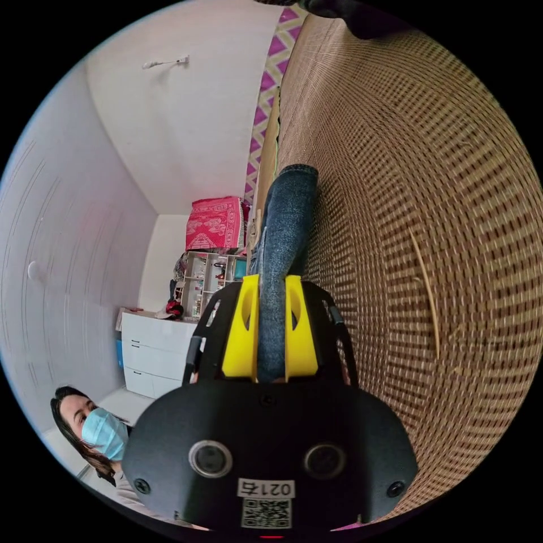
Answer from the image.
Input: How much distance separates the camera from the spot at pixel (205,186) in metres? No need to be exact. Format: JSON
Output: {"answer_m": 2.0}
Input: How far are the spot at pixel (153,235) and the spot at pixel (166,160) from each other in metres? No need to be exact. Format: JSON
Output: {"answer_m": 1.6}
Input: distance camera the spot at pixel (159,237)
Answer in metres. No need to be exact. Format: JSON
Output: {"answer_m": 2.6}
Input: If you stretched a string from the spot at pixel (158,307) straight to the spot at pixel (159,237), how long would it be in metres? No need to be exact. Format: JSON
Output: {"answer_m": 1.3}
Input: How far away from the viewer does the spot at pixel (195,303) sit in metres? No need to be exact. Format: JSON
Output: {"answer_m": 2.5}
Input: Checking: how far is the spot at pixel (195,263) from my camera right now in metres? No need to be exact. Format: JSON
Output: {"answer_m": 2.5}
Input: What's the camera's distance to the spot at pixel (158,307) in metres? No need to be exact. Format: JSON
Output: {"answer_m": 2.4}
